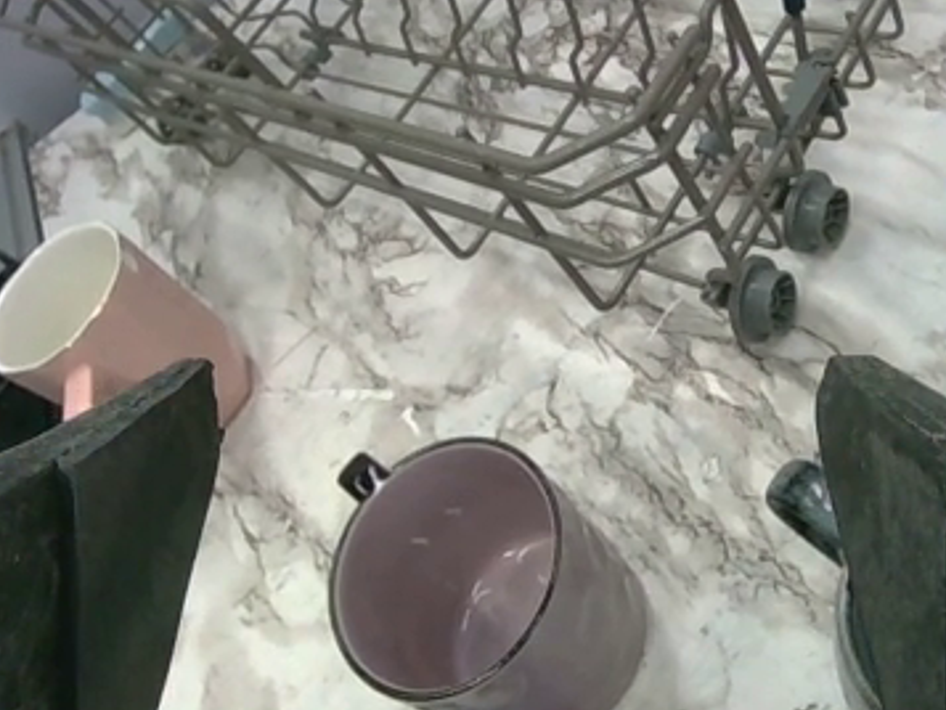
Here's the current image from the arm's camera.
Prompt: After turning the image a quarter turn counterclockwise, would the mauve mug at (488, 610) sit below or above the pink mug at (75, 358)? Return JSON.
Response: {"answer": "above"}

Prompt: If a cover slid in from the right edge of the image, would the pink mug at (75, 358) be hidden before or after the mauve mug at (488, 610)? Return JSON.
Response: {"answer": "after"}

